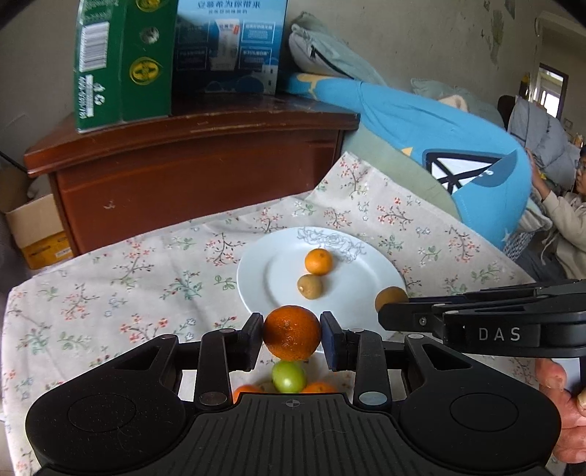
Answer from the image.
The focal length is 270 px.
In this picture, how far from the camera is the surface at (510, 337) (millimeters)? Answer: Looks like 87 mm.
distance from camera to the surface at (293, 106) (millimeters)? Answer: Approximately 377 mm.
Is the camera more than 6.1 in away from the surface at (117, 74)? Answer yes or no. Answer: yes
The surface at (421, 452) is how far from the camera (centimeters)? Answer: That's 4.0 cm.
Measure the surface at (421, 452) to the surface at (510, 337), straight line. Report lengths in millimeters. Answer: Straight line: 83 mm.
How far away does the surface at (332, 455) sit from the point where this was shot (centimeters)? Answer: Estimated at 4.2 cm.
